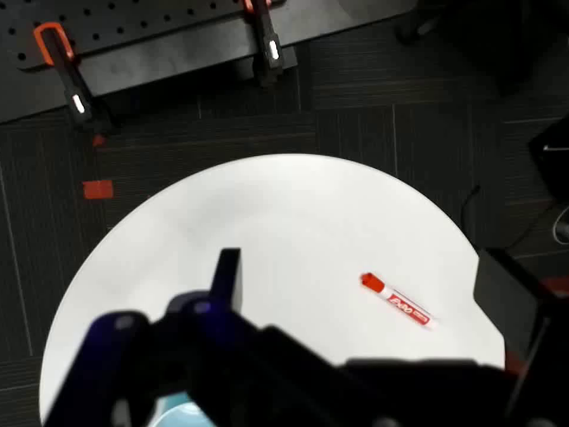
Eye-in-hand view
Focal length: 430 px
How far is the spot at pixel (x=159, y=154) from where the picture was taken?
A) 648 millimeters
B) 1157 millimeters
B
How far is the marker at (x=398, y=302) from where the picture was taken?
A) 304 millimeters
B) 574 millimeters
B
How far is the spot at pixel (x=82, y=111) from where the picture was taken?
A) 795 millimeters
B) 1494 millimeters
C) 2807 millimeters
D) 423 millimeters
D
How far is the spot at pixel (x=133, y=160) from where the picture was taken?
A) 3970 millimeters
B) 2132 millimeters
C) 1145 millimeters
C
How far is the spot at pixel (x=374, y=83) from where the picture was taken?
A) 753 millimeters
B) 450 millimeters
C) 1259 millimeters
C
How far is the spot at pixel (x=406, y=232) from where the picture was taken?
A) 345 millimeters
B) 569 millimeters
B
